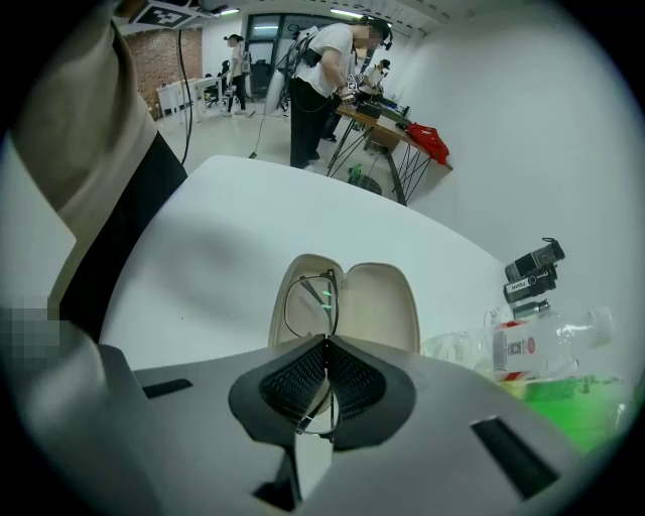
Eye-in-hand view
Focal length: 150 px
Along the camera's viewing axis, point 420,202 is 1.342 m out.
Seen from the camera, point 393,237 lies at a depth of 0.274 m.
When point 435,178 and point 204,291 are compared by camera distance, the farther is point 435,178.
The depth of point 465,270 exceeds that of point 282,234 by 0.082 m.
The distance between the lens and point 301,209 is 0.249 m.
